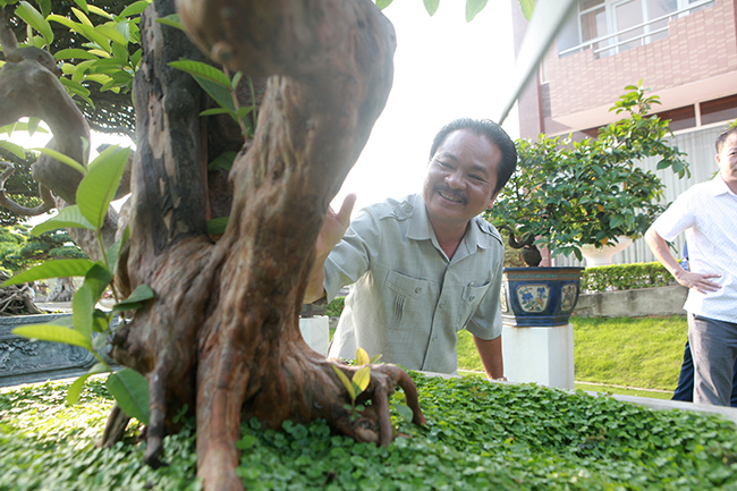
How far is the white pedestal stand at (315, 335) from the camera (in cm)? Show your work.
Endpoints: (323, 315), (323, 356)
Physical size ≈ 39.1 cm
Size in pixels = 356 - 315 = 41 px
Focal length ≈ 430 px
Depth = focal length * physical size / size in pixels = 430 * 39.1 / 41 = 410.1 cm
